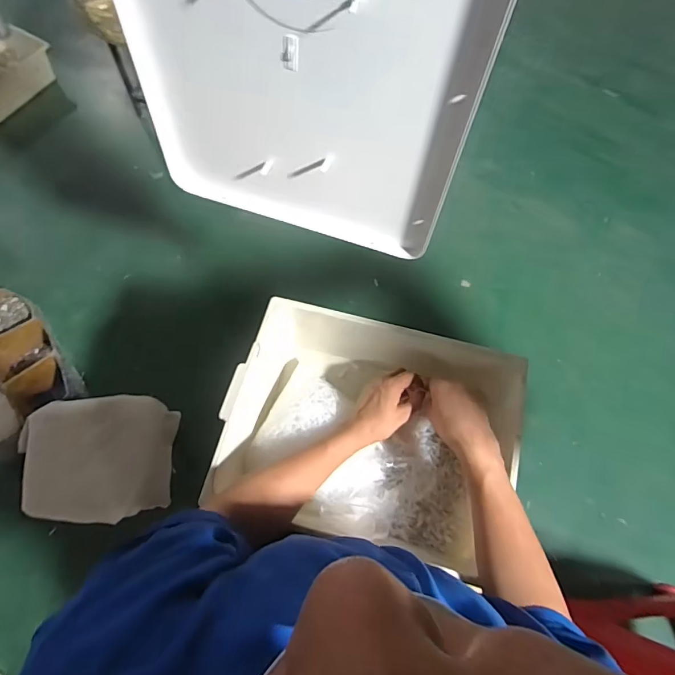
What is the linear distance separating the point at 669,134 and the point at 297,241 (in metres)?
1.40

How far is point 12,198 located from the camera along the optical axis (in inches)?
55.02

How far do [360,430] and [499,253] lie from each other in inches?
34.60

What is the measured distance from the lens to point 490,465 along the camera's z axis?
0.50m

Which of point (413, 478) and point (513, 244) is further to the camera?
point (513, 244)

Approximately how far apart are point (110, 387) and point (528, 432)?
1127 millimetres

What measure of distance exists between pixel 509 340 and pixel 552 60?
47.35 inches

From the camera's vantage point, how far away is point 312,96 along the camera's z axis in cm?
55.2

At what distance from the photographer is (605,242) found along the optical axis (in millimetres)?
1374

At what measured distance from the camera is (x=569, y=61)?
1.67 m

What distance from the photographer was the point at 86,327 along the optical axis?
123.4cm

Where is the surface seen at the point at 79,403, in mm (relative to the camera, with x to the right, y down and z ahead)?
(-551, 141, 944)

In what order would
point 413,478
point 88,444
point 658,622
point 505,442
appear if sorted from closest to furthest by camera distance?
point 505,442 → point 413,478 → point 88,444 → point 658,622

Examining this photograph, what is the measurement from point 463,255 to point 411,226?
794mm

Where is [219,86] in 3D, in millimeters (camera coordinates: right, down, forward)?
(-142, -302, 532)

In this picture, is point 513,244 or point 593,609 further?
point 513,244

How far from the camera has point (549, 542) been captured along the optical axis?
1.07m

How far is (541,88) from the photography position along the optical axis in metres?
1.72

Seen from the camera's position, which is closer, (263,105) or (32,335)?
(263,105)

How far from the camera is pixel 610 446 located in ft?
3.73

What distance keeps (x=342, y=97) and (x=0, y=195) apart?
1.38m

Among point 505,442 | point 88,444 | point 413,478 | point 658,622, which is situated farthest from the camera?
point 658,622

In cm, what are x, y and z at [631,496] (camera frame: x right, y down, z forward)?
(71.7, 38.8, 107.6)
